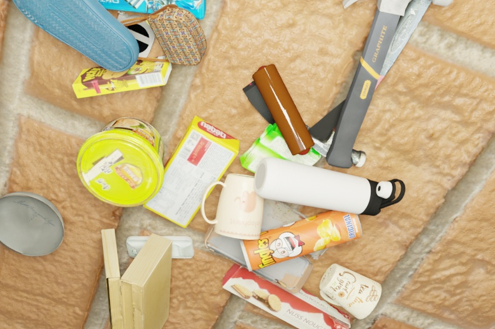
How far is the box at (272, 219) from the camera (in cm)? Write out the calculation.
Edge pixels: (209, 227), (306, 279)
Real span ≈ 20.8 cm
Apparent span = √((306 - 209)² + (279 - 227)²) = 110 px
Focal length ≈ 570 px
Depth = focal length · real span / apparent span = 570 · 20.8 / 110 = 107.8 cm
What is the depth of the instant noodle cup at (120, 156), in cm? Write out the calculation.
Edge pixels: (121, 117), (121, 206)
Real span ≈ 15.3 cm
Apparent span = 206 - 117 = 89 px
Depth = focal length · real span / apparent span = 570 · 15.3 / 89 = 98.0 cm
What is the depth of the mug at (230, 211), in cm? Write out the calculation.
Edge pixels: (231, 173), (231, 237)
Real span ≈ 11.2 cm
Apparent span = 237 - 173 = 64 px
Depth = focal length · real span / apparent span = 570 · 11.2 / 64 = 99.8 cm
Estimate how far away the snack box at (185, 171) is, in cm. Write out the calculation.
Edge pixels: (219, 129), (166, 219)
Real span ≈ 18.6 cm
Apparent span = √((219 - 166)² + (219 - 129)²) = 104 px
Depth = focal length · real span / apparent span = 570 · 18.6 / 104 = 101.9 cm
